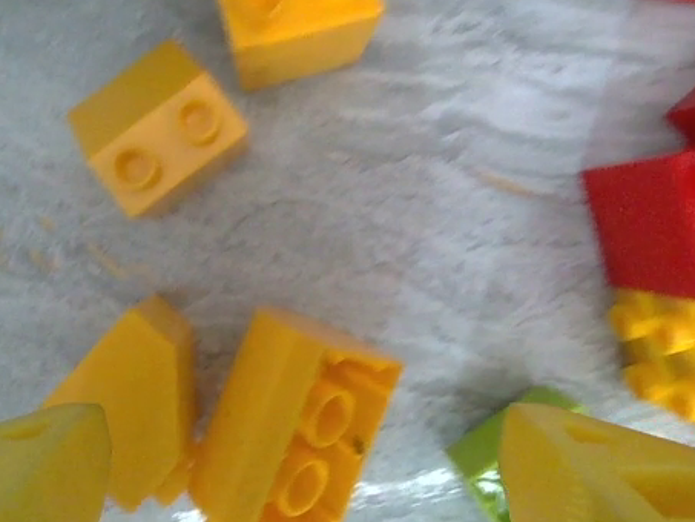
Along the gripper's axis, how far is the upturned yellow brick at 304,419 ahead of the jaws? I'd say 2.8 centimeters.
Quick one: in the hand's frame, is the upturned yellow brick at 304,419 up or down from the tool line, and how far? You'd move 2.4 centimeters down.
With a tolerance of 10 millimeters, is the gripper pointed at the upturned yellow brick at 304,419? Nope
